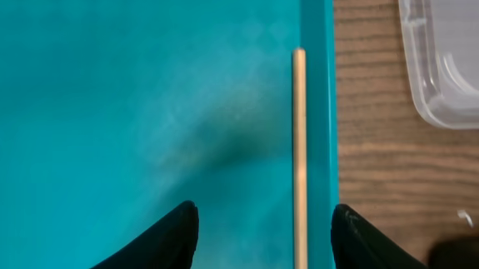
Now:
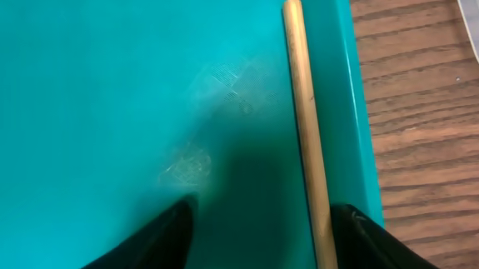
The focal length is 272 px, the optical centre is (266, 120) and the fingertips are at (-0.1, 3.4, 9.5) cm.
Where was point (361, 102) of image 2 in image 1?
[335, 119]
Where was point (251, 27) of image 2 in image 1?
[269, 62]
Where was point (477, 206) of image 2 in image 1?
[404, 199]
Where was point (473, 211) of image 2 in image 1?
[401, 201]
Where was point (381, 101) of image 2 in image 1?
[350, 122]
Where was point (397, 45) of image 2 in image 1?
[365, 86]
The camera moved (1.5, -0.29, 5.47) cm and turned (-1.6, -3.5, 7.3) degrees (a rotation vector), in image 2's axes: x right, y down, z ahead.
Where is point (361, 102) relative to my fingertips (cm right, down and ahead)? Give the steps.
Match in image 1: (335, 119)
Lens distortion: small
Without the rotation = (335, 119) rotated by (1.6, 3.5, -7.3) degrees = (352, 101)
Shift in x = 352 - 361 = -9 px, too small to triangulate
Depth by eye: about 9.4 cm
Right of the camera = (x - centre x) * depth / focal length = (361 - 266) * 9.4 / 272 = 3.3 cm
Down from the camera = (y - centre y) * depth / focal length = (102 - 120) * 9.4 / 272 = -0.6 cm
From the fingertips = (right, down, depth) - fingertips = (3.3, -0.6, 9.4) - (-0.1, 3.4, 9.5) = (3.4, -4.0, -0.1) cm
Would closing now pinch that exact spot? no
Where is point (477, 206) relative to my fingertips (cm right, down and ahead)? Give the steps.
Match in image 1: (404, 199)
Lens distortion: small
Without the rotation = (404, 199) rotated by (1.6, 3.5, -7.3) degrees = (433, 174)
Shift in x = 433 - 477 = -44 px
Pixels from centre = 433 - 266 = 167 px
Depth = (focal length * move right - pixels from centre * move ahead) / shift = (272 * 1.5 - 167 * 5.47) / (-44) = (408 - 913.49) / (-44) = -505.49 / (-44) = 11.5 cm
Right of the camera: about 9.1 cm
Down from the camera: about 3.7 cm
From the fingertips = (right, down, depth) - fingertips = (9.1, 3.7, 11.5) - (-0.1, 3.4, 9.5) = (9.2, 0.3, 2.0) cm
Would closing now pinch that exact spot? no
